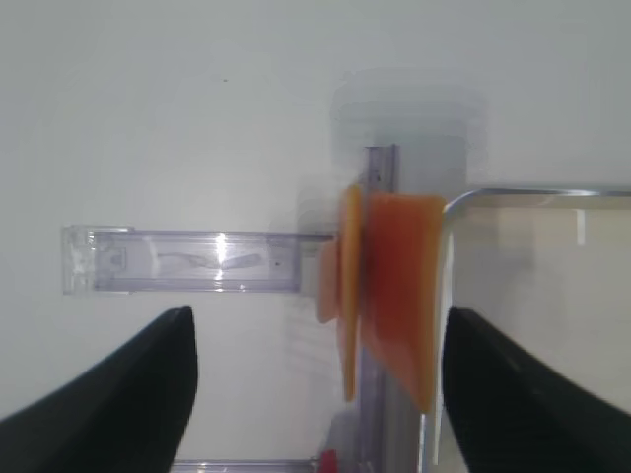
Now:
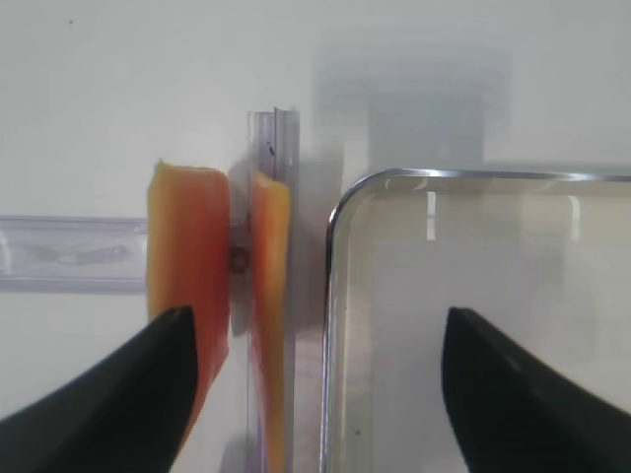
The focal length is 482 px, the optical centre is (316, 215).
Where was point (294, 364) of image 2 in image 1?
hidden
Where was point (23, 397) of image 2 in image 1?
hidden
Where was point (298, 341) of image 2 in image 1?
hidden
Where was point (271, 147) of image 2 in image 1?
[378, 174]
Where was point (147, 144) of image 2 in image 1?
[279, 173]
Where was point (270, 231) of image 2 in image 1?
[431, 231]
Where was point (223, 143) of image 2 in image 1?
[339, 172]
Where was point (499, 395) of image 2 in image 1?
on the gripper
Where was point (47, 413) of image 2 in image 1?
on the gripper
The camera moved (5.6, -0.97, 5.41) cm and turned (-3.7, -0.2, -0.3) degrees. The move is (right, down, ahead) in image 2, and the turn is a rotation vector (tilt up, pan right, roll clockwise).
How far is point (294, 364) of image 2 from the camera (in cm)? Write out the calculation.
Match in image 1: hidden, so can't triangulate
Estimated depth ~ 23.2 cm
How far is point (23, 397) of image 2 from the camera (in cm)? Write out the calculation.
Match in image 1: hidden, so can't triangulate
Estimated depth ~ 23.6 cm
